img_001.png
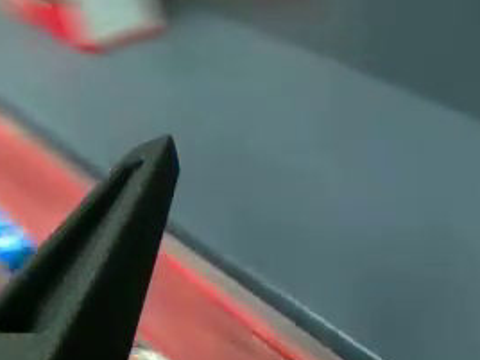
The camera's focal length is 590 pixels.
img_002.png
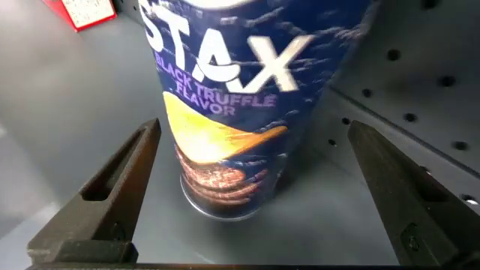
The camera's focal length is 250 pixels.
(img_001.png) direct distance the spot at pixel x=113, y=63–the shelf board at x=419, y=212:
18.8 cm.
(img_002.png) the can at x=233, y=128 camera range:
8.5 cm.
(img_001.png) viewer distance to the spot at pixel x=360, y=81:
29.4 cm.
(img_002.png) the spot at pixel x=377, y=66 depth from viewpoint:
13.2 cm.
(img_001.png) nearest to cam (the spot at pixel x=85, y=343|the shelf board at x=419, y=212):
The spot at pixel x=85, y=343.
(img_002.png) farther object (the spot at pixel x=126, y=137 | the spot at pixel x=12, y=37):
The spot at pixel x=12, y=37.
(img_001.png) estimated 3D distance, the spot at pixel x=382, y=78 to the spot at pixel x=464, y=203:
9.4 cm.
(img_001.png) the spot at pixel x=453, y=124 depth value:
26.0 cm.
